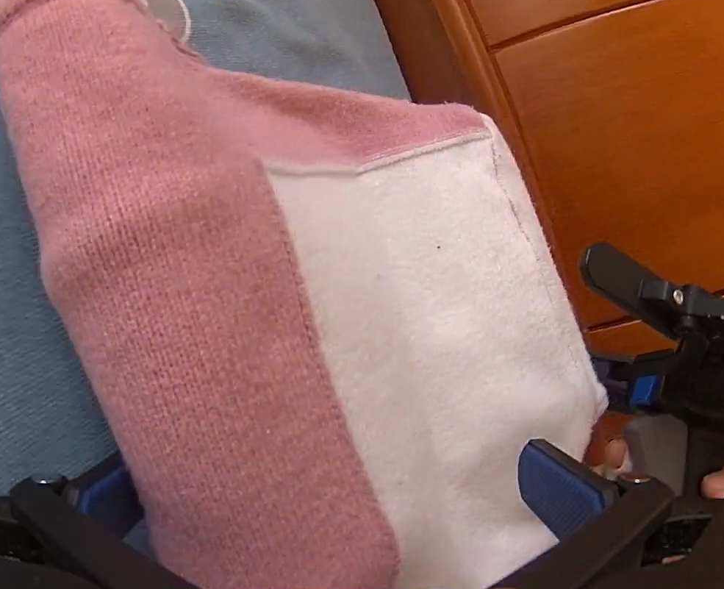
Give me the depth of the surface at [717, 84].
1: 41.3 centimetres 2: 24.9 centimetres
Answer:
1
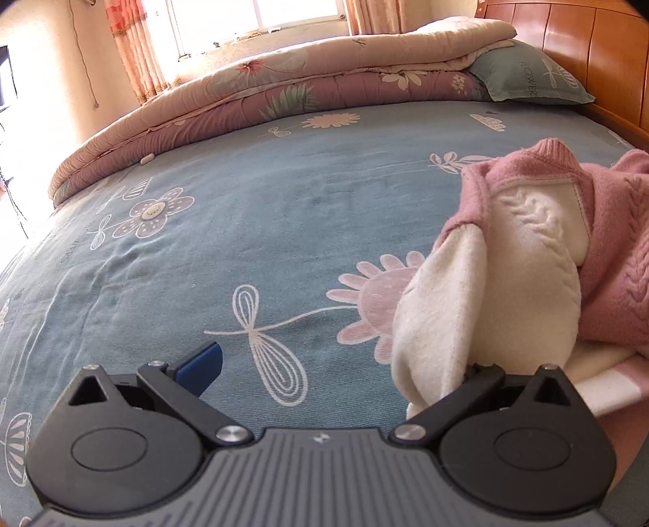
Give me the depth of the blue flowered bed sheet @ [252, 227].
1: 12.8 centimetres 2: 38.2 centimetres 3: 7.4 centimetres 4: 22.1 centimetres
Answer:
2
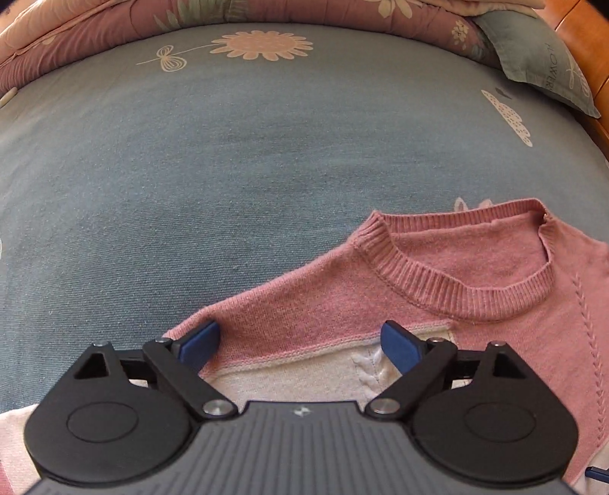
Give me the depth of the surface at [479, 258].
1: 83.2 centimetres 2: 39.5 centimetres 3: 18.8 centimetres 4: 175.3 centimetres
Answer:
3
